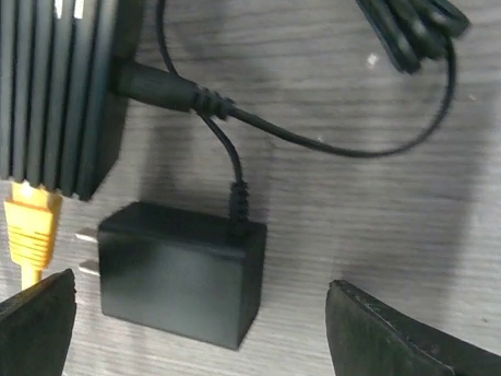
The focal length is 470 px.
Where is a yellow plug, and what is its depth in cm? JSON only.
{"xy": [33, 206], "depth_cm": 12.7}
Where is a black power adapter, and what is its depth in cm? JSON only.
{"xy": [180, 258], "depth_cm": 13.8}
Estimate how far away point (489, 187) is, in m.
0.124
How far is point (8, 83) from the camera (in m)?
0.097
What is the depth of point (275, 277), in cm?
15.8
